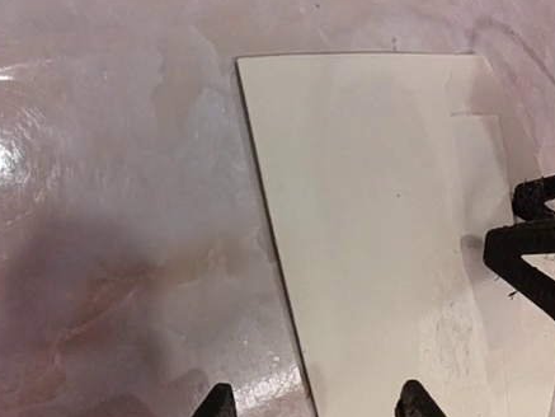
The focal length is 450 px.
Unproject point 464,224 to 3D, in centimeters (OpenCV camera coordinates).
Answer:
(7.9, 0.7, 18.0)

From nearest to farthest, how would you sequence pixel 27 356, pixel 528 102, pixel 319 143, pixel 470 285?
1. pixel 27 356
2. pixel 319 143
3. pixel 470 285
4. pixel 528 102

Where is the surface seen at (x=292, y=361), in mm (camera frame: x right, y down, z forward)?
(4, 48, 134)

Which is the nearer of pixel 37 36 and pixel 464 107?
pixel 37 36

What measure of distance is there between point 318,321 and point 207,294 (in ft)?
0.126

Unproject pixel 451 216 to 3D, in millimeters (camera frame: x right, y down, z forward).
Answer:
(71, 4, 176)

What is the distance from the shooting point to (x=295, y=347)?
0.444ft

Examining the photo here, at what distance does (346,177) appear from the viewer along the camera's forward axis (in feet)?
0.488

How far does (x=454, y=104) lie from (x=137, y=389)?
0.164 metres

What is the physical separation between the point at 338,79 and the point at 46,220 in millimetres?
104

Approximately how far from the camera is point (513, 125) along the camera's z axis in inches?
8.23

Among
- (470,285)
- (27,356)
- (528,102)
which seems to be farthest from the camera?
(528,102)

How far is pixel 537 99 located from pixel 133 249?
0.762 feet

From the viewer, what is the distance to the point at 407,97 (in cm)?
16.7

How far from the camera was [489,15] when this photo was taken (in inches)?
8.16

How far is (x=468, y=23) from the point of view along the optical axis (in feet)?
0.640

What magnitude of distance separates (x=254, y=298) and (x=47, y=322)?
0.192 ft

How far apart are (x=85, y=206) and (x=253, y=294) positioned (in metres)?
0.053

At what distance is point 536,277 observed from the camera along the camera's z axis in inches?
5.80

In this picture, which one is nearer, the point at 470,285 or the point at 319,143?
the point at 319,143

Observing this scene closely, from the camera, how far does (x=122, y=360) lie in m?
0.109

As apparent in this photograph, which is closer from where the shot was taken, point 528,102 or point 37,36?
point 37,36

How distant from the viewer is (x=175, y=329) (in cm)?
11.7
